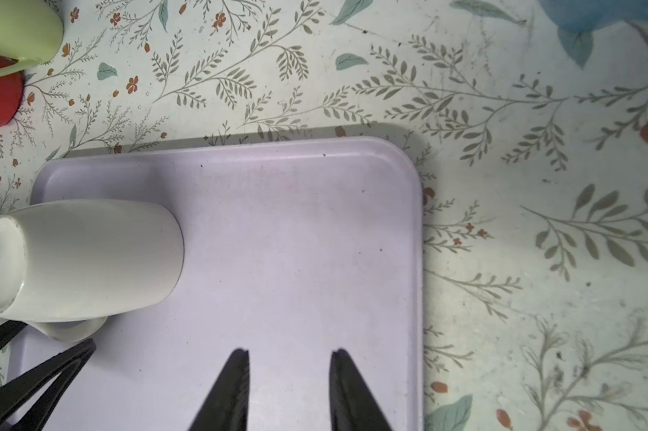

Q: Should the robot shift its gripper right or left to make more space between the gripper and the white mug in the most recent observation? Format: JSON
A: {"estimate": "right"}
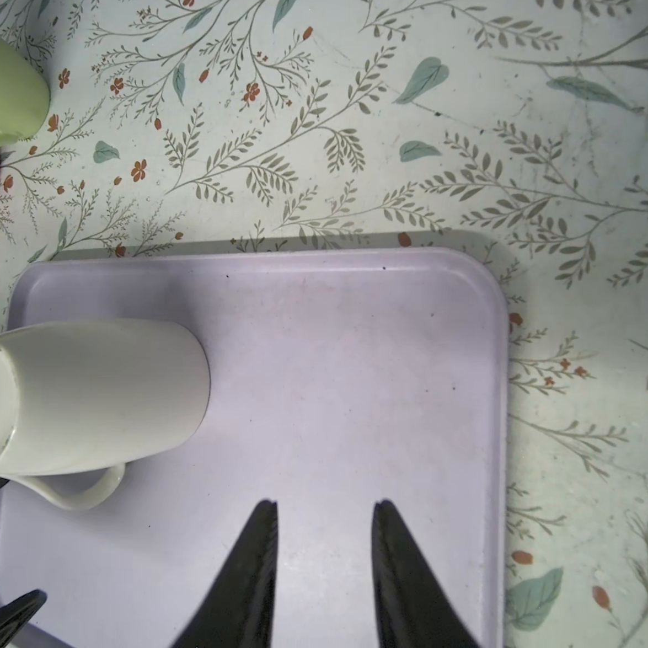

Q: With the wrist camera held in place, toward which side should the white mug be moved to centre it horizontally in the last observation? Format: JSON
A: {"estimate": "right"}
